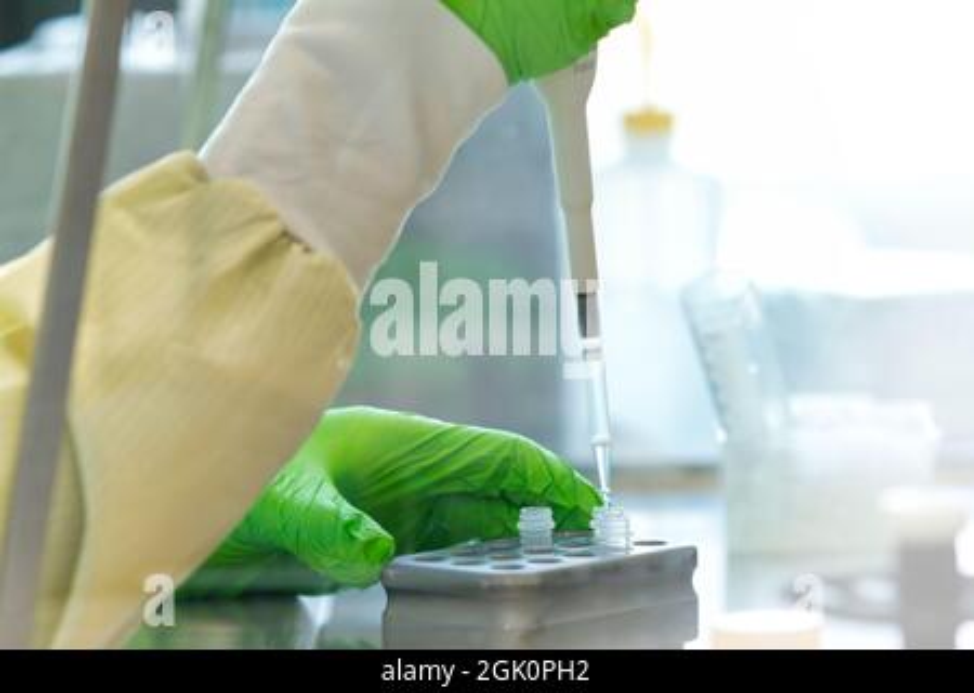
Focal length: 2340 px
Give me the depth of the pipette near (581, 234). (Unit: centimetres)
74.1 cm
Report the point-to-point distance between the green nitrile glove near (388, 501) and the pipette near (581, 234). (Unit: centimetres)
10.5 cm
